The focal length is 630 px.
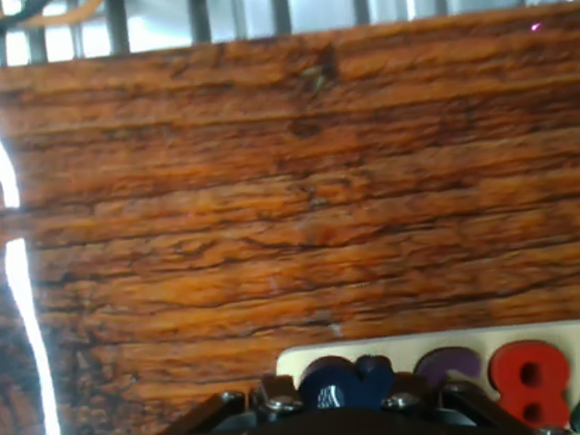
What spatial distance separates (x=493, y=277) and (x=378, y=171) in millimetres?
78

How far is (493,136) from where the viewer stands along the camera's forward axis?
305mm

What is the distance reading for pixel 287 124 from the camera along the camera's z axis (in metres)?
0.313

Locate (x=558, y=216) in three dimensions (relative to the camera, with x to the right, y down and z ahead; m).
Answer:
(0.133, 0.000, 0.304)

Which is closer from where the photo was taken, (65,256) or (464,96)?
(464,96)

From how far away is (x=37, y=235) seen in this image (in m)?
0.326

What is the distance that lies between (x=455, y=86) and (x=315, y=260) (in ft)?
0.363

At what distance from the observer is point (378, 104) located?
309mm

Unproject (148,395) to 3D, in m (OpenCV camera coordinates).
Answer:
(-0.070, 0.088, 0.326)

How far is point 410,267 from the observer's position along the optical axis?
0.312 metres

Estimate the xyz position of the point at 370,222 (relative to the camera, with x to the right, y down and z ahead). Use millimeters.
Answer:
(40, 2, 312)

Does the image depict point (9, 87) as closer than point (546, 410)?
No

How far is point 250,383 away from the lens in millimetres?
321

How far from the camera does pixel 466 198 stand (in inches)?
12.09

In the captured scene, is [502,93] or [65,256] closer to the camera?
[502,93]

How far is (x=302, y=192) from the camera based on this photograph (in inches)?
12.37

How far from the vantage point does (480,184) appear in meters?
0.306

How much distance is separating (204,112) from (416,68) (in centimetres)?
10.6

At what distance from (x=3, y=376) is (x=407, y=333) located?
201mm

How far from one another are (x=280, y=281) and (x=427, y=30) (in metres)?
0.144

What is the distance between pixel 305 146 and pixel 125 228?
0.318ft
